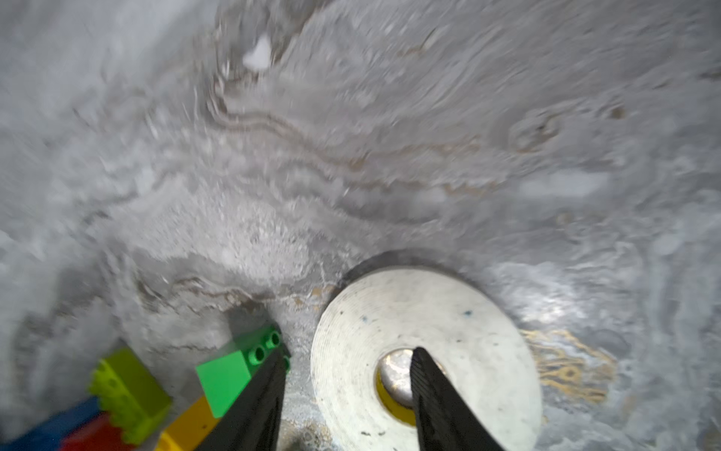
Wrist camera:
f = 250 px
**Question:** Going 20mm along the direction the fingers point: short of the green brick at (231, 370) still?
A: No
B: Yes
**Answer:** B

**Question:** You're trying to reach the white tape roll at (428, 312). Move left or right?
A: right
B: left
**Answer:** A

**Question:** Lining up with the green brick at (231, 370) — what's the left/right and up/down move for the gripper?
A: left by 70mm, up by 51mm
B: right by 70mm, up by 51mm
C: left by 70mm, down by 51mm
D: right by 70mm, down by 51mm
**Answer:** C

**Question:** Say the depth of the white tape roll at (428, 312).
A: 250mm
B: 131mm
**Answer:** B

